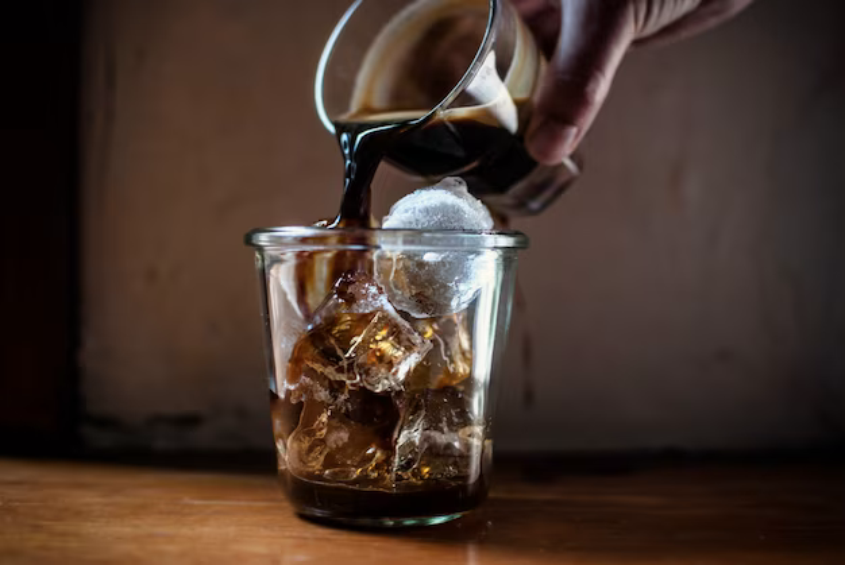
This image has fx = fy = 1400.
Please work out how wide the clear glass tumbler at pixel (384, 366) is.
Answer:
approx. 9.1 cm
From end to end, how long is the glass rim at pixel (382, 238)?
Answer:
approx. 8.6 cm
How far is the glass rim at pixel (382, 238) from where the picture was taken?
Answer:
approx. 42.2 cm
